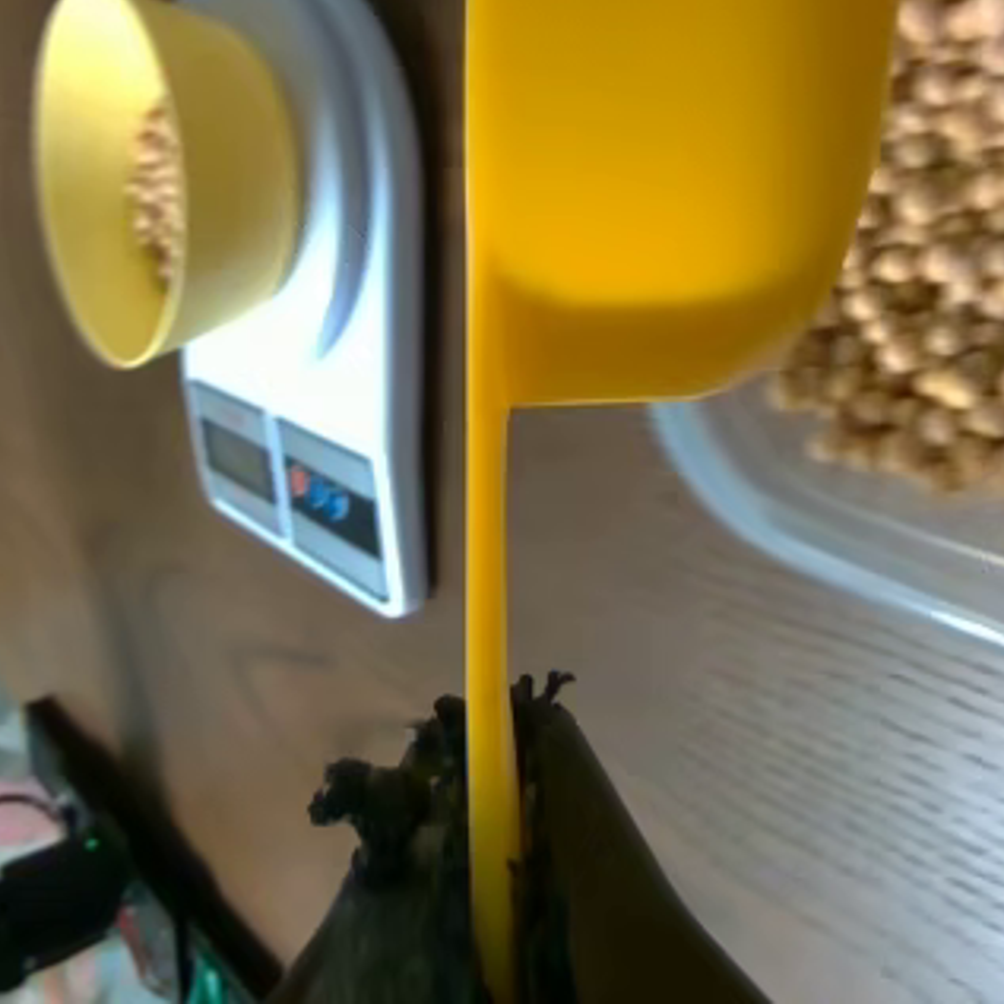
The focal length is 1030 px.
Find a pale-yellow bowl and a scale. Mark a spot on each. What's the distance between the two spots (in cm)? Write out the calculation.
Pale-yellow bowl: at (163, 55), depth ≈ 28.1 cm
Scale: at (302, 375), depth ≈ 36.3 cm
Offset across the image ≈ 8.7 cm
Depth offset = 36.3 - 28.1 = 8.2 cm
Distance = √(offset across the image² + depth offset²) = √(8.7² + 8.2²) = 12.0 cm
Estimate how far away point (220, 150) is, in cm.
29.1
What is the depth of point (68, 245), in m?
0.369
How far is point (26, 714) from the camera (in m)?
0.810
